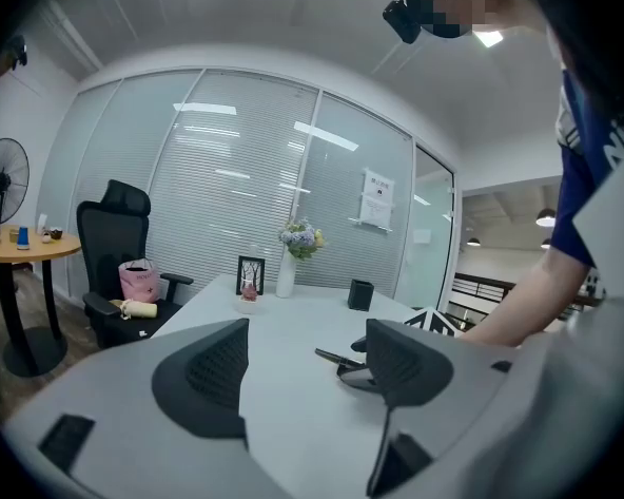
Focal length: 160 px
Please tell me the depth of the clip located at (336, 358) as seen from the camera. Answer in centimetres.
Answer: 31.6
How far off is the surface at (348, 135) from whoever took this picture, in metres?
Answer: 1.162
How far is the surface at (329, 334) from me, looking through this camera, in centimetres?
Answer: 42.3
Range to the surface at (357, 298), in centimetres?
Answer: 65.2
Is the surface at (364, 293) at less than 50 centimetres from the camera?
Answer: No
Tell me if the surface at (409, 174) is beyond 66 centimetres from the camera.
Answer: Yes
